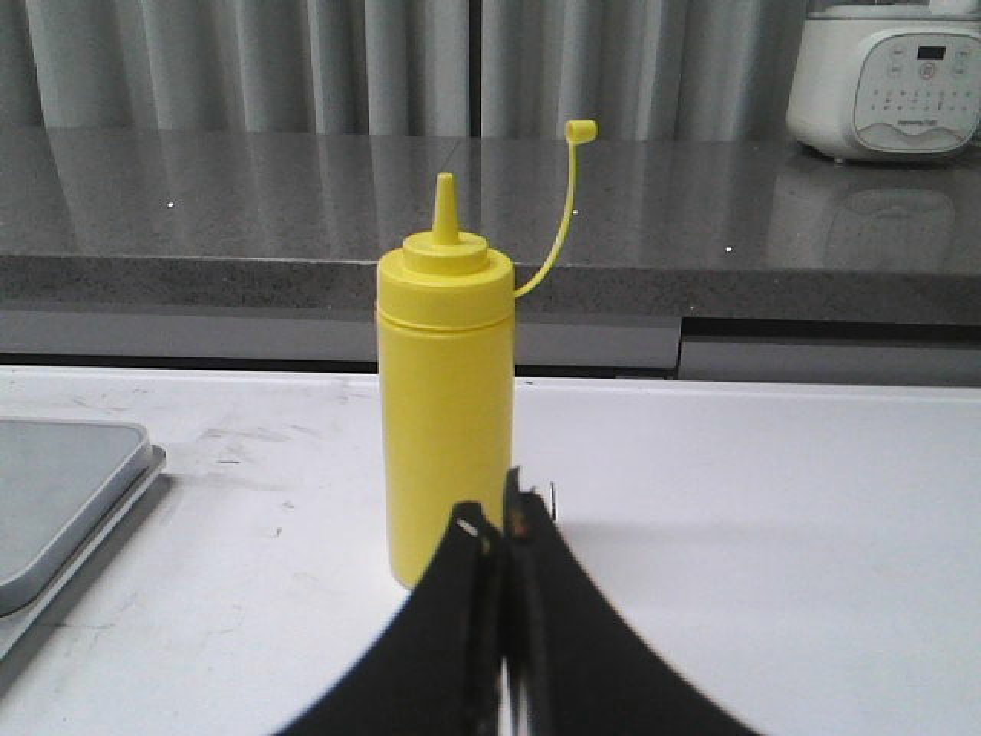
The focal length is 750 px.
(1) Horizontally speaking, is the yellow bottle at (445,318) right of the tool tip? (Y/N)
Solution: N
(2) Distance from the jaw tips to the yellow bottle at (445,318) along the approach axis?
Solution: approximately 19.7 centimeters
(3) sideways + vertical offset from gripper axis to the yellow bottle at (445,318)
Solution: 2.1 centimeters to the left / 2.6 centimeters down
